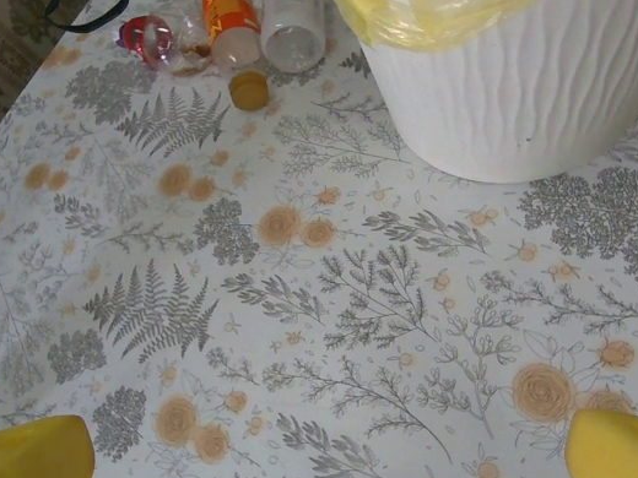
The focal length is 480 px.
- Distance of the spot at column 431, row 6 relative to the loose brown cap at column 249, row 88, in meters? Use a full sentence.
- The distance of the loose brown cap at column 249, row 88 from the spot at column 431, row 6 is about 0.291 m.
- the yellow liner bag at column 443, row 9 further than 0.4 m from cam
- no
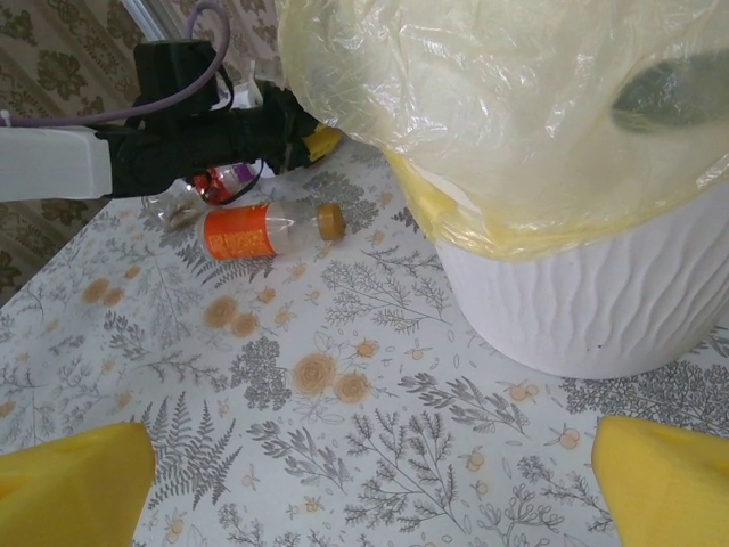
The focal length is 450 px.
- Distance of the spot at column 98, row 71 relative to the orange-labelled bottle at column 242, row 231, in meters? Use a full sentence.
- The distance of the orange-labelled bottle at column 242, row 231 from the spot at column 98, row 71 is about 0.466 m.
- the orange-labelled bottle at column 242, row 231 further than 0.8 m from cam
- no
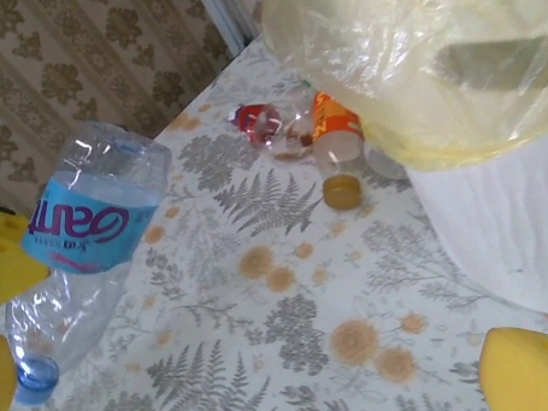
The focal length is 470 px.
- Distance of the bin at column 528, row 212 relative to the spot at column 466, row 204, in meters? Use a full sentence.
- The distance of the spot at column 466, row 204 from the bin at column 528, row 212 is about 0.036 m.
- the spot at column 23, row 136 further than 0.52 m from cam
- yes
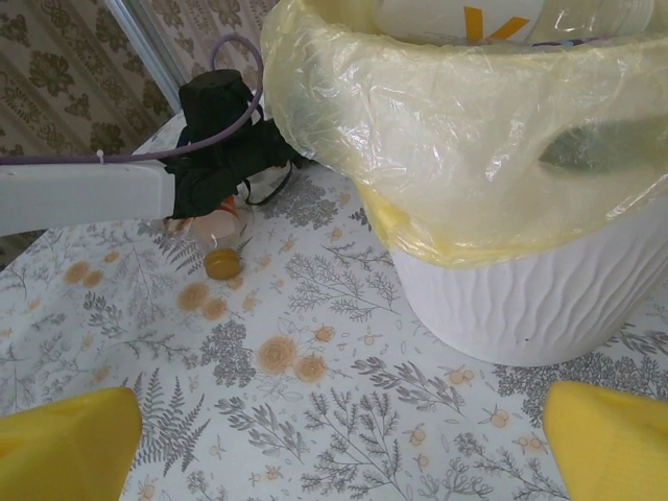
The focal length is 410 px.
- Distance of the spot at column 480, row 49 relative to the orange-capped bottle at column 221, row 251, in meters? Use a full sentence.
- The distance of the orange-capped bottle at column 221, row 251 from the spot at column 480, row 49 is about 0.389 m.
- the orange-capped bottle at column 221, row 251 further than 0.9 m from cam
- no
